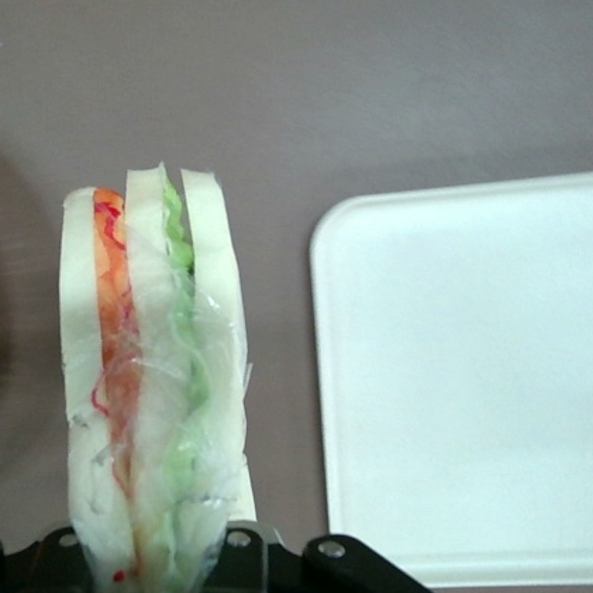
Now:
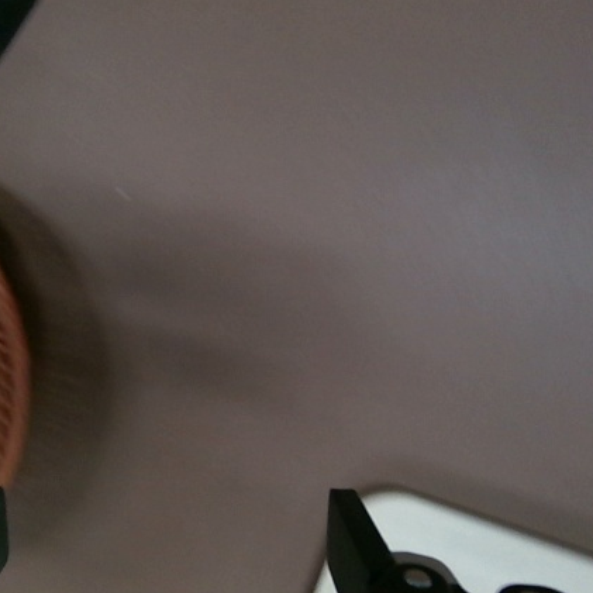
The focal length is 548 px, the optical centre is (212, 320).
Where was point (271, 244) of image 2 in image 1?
[147, 29]
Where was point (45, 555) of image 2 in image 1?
[63, 434]
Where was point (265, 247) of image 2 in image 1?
[144, 34]
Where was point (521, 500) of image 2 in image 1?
[459, 164]
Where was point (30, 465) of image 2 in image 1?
[14, 349]
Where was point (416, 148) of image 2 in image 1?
out of view
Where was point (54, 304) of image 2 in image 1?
out of view
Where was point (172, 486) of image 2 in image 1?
hidden
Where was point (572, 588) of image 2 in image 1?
[535, 224]
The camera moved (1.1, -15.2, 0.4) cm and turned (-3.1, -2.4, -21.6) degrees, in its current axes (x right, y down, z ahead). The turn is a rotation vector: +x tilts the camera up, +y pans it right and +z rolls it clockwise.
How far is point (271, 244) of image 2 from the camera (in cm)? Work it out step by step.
Match in image 1: (147, 29)
Lens distortion: small
With the camera's turn undone = (147, 29) rotated by (3.1, 2.4, 21.6) degrees = (289, -9)
Disparity in y = -9 - 244 = -253 px
Pixels from centre = -9 - 320 = -329 px
Depth = (focal length × move down - pixels from centre × move ahead) / disparity = (548 × (-15.2) - (-329) × 0.4) / (-253) = (-8329.6 - (-131.6)) / (-253) = -8198 / (-253) = 32.4 cm
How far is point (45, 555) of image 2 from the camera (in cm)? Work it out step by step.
Match in image 1: (63, 434)
Lens distortion: small
With the camera's turn undone = (63, 434) rotated by (3.1, 2.4, 21.6) degrees = (62, 346)
Disparity in y = 346 - 555 = -209 px
Pixels from centre = 346 - 320 = 26 px
Depth = (focal length × move down - pixels from centre × move ahead) / disparity = (548 × (-15.2) - 26 × 0.4) / (-209) = (-8329.6 - 10.4) / (-209) = -8340 / (-209) = 39.9 cm
